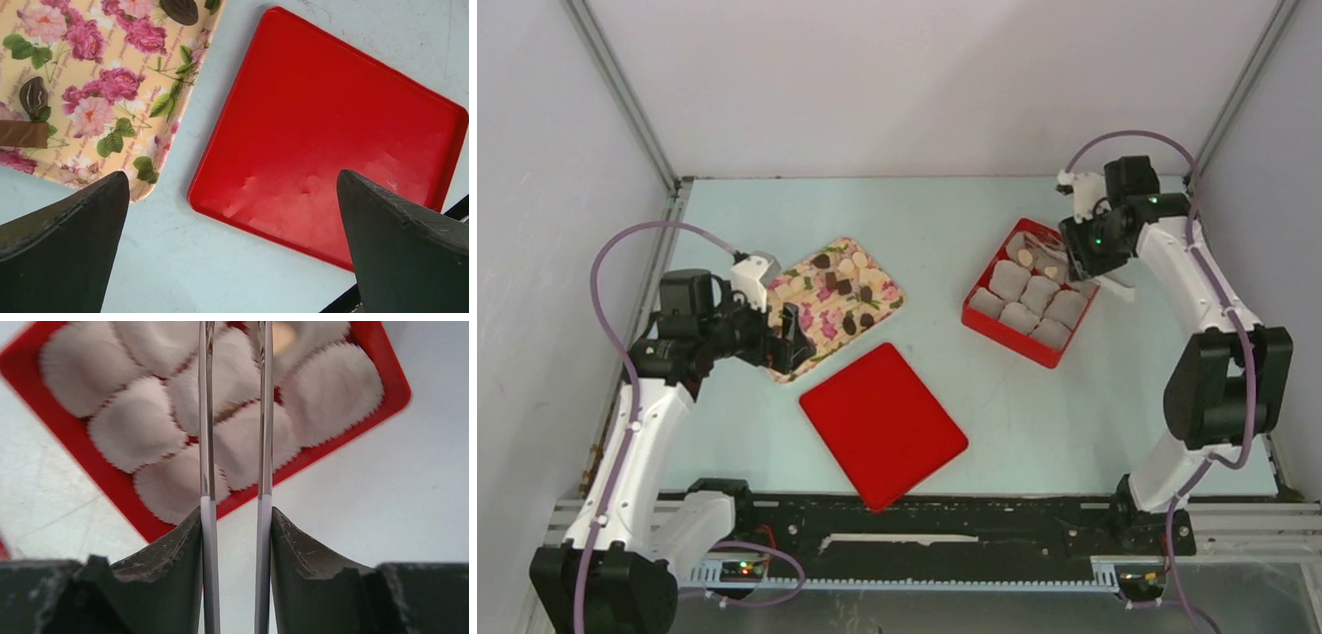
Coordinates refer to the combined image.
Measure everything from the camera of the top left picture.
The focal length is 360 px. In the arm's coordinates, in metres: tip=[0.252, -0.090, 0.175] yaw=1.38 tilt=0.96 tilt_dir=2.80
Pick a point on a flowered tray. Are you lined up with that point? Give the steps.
Flowered tray: at (108, 42)
Where the gripper would land if it went straight down: (193, 165)
Error right in the image ≈ -0.073 m
Error up in the image ≈ 0.103 m
Image right, in the arm's axes = (cos(yaw), sin(yaw)) = (cos(1.38), sin(1.38)) = (0.190, 0.982)
Image up, in the arm's axes = (-sin(yaw), cos(yaw)) = (-0.982, 0.190)
Move = error right * image right + error up * image up = -0.073 * (0.190, 0.982) + 0.103 * (-0.982, 0.190) = (-0.115, -0.052) m
New position = tip + move = (0.252, -0.090) + (-0.115, -0.052) = (0.137, -0.142) m
Distance to move = sqrt((-0.115)^2 + (-0.052)^2) = 0.126 m
Lined up (within 0.02 m)? 0.126 >= 0.02, so no
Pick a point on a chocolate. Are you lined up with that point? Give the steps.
Chocolate: at (19, 133)
Where the gripper would land if it went straight down: (193, 165)
Error right in the image ≈ -0.134 m
Error up in the image ≈ 0.025 m
Image right, in the arm's axes = (cos(yaw), sin(yaw)) = (cos(1.38), sin(1.38)) = (0.190, 0.982)
Image up, in the arm's axes = (-sin(yaw), cos(yaw)) = (-0.982, 0.190)
Move = error right * image right + error up * image up = -0.134 * (0.190, 0.982) + 0.025 * (-0.982, 0.190) = (-0.050, -0.127) m
New position = tip + move = (0.252, -0.090) + (-0.050, -0.127) = (0.202, -0.217) m
Distance to move = sqrt((-0.050)^2 + (-0.127)^2) = 0.136 m
Lined up (within 0.02 m)? 0.136 >= 0.02, so no
